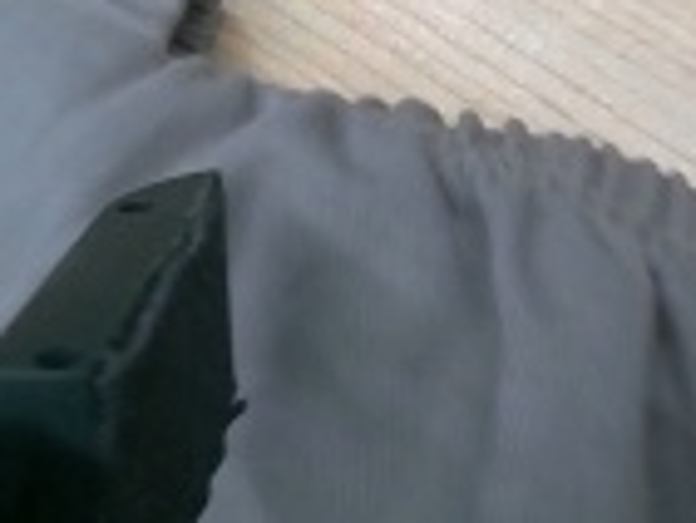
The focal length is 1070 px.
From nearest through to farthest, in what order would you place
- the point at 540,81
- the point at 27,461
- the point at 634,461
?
the point at 27,461
the point at 634,461
the point at 540,81

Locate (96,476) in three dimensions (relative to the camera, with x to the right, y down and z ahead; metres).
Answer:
(-0.016, 0.014, 0.071)

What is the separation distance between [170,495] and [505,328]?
6.5 cm

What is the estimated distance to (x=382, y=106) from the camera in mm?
162

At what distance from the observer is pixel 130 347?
2.93 inches

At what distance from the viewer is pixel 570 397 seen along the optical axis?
129 millimetres

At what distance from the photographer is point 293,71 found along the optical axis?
0.168 meters

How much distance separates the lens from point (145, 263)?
85mm

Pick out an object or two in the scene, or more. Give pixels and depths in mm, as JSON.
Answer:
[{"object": "elastic gathered hem", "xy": [501, 170], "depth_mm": 149}]

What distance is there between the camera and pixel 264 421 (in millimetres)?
132

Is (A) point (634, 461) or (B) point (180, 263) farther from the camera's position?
(A) point (634, 461)

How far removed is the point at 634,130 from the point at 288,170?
0.051 meters

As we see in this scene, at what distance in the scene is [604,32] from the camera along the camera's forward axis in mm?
160

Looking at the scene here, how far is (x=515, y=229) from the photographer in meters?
0.142

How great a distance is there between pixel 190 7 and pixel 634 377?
9.3 cm

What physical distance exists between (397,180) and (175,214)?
62mm

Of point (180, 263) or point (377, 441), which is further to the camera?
point (377, 441)

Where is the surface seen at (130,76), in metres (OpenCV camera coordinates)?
(-0.034, -0.029, 0.170)
